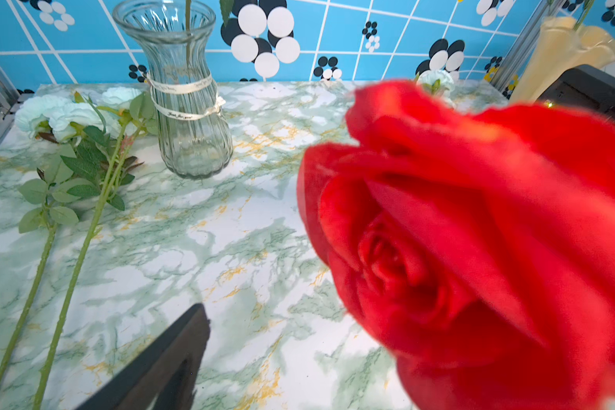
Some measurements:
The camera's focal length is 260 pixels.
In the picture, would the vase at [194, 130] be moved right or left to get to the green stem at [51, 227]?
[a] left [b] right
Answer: a
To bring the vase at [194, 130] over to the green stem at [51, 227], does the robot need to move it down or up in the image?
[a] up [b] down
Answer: b
